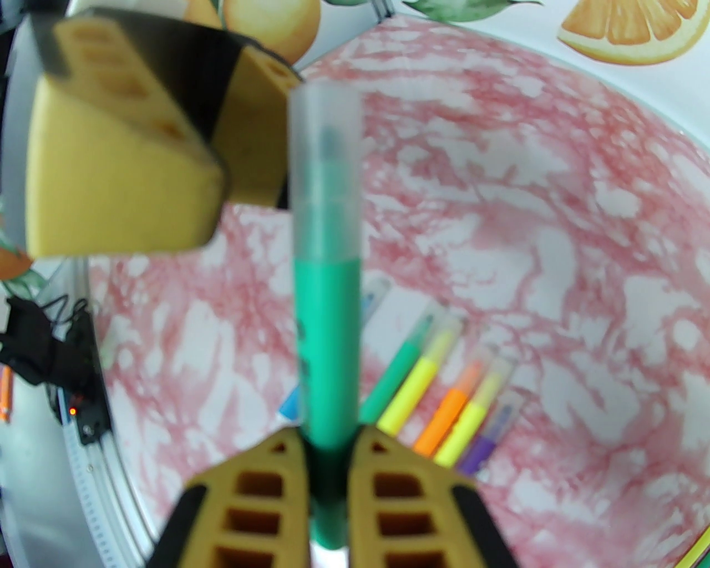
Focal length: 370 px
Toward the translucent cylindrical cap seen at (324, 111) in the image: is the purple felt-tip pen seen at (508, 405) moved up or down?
up
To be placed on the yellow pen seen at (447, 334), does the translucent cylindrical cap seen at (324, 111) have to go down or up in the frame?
down
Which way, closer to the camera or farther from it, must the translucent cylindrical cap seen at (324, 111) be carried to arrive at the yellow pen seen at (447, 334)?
farther
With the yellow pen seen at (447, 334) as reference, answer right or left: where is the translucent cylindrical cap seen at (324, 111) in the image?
left
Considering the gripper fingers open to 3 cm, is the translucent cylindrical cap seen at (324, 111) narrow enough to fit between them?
yep
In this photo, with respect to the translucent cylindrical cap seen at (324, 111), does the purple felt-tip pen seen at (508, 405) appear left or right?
right
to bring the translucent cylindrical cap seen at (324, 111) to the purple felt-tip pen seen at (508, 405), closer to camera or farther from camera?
farther
